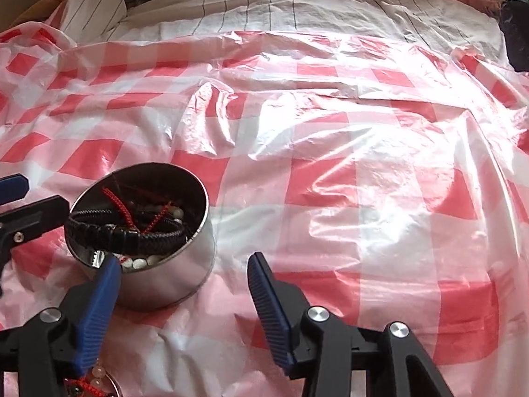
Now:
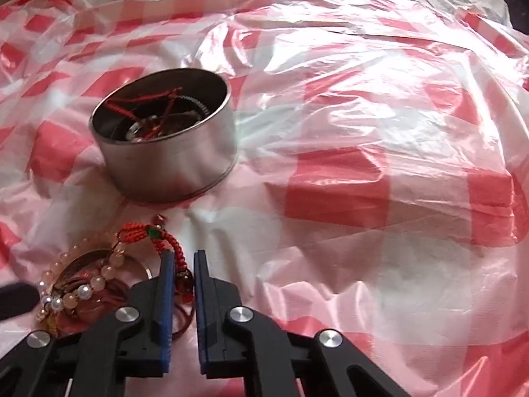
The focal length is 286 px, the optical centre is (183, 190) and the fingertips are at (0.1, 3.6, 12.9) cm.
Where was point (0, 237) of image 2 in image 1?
out of view
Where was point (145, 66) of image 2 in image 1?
[124, 139]
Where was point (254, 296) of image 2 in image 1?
out of view
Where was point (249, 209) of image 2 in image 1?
[218, 340]
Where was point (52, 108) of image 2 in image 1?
[29, 186]
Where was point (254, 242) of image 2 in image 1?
[221, 368]
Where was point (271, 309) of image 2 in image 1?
out of view
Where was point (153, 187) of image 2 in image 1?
[130, 301]
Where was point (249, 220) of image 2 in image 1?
[217, 350]
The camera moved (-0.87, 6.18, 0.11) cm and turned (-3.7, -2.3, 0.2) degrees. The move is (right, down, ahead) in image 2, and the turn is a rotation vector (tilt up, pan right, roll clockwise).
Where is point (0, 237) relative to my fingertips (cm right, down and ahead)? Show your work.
Same point in image 1: out of view, so can't triangulate
Estimated depth ≈ 17.6 cm
Right of the camera ≈ -13.4 cm
Down from the camera ≈ 3.4 cm
Offset = (right, down, depth) - fingertips = (-13.4, 3.4, 17.6) - (0.1, 3.6, 12.9) = (-13.5, -0.2, 4.7) cm
Between the fingers? no
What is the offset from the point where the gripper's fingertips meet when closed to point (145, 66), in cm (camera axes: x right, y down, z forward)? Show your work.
Same point in image 1: (124, 139)
Lens distortion: too large to triangulate
Estimated depth ≈ 28.8 cm
Right of the camera ≈ -4.1 cm
Down from the camera ≈ -13.5 cm
Offset = (right, down, depth) - fingertips = (-4.1, -13.5, 28.8) - (0.1, 3.6, 12.9) = (-4.2, -17.1, 15.9) cm
Between the fingers? no
